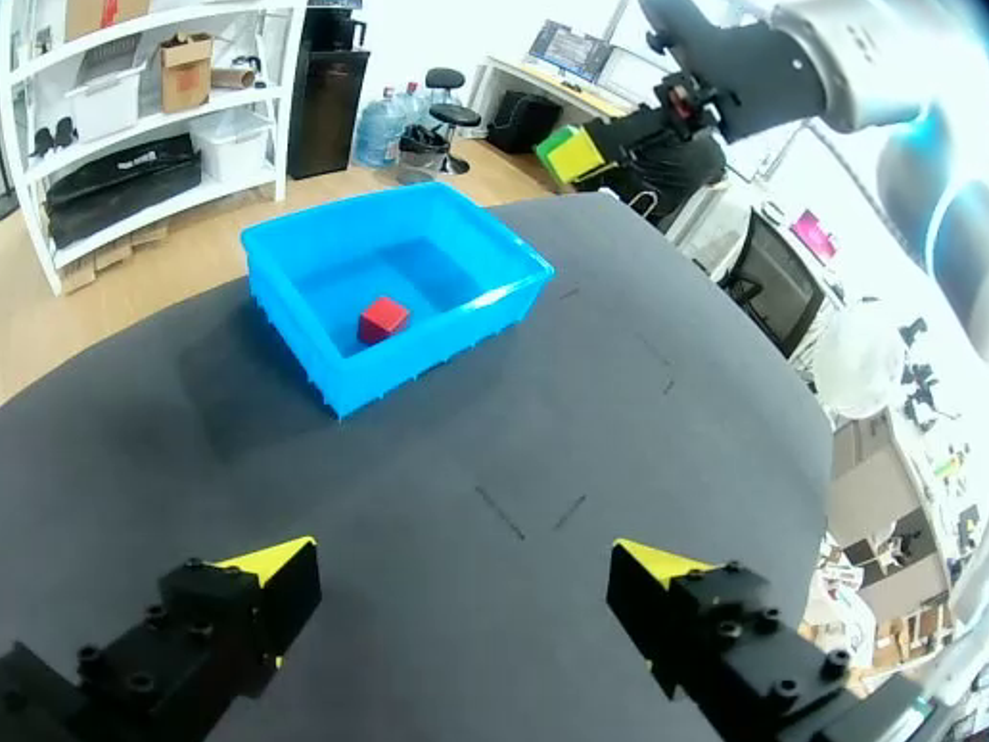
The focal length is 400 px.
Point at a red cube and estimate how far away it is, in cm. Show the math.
Position in the image: (384, 317)
Edges: (360, 339), (399, 305)
Size in the image = sqrt((399 - 360)^2 + (339 - 305)^2) = 52 px
True size ≈ 4.2 cm
Depth = focal length * true size / size in the image = 400 * 4.2 / 52 = 32.3 cm
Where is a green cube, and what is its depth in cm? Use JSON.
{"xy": [549, 148], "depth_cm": 21.8}
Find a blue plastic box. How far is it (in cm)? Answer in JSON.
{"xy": [407, 367], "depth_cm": 29.8}
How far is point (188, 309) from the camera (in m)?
0.301
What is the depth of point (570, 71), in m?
2.059
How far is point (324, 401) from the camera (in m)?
0.290
